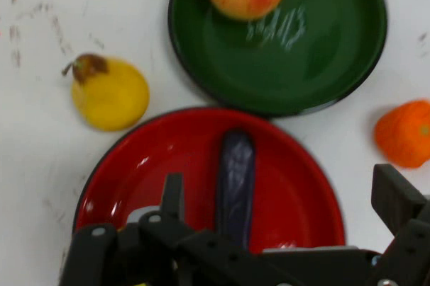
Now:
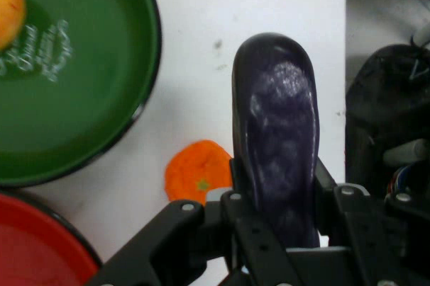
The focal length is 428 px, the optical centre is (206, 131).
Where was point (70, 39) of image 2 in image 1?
[305, 21]
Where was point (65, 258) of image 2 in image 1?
[291, 177]
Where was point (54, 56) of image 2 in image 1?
[293, 31]
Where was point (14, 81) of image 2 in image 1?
[261, 44]
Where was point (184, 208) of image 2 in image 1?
on the gripper
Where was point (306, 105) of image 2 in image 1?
out of view
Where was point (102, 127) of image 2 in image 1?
[327, 86]
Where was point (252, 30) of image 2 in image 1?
out of view
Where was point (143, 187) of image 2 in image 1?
[353, 136]
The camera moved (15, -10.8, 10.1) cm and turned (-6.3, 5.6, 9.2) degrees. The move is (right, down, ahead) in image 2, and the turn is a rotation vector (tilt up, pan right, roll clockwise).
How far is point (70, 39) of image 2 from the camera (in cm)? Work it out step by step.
Same point in image 1: (305, 21)
Lens distortion: small
Without the rotation = (305, 21) rotated by (6.3, -5.6, -9.2) degrees = (242, -40)
Parallax in x = 242 - 70 = 172 px
Pixels from centre = 242 - 206 = 36 px
Depth = (focal length × move right - pixels from centre × move ahead) / parallax = (428 × 15 - 36 × 10.1) / 172 = (6420 - 363.6) / 172 = 6056.4 / 172 = 35.2 cm
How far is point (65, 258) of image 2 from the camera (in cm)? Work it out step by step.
Same point in image 1: (291, 177)
Lens distortion: small
Without the rotation = (291, 177) rotated by (6.3, -5.6, -9.2) degrees = (250, 119)
Parallax in x = 250 - 65 = 185 px
Pixels from centre = 250 - 206 = 44 px
Depth = (focal length × move right - pixels from centre × move ahead) / parallax = (428 × 15 - 44 × 10.1) / 185 = (6420 - 444.4) / 185 = 5975.6 / 185 = 32.3 cm
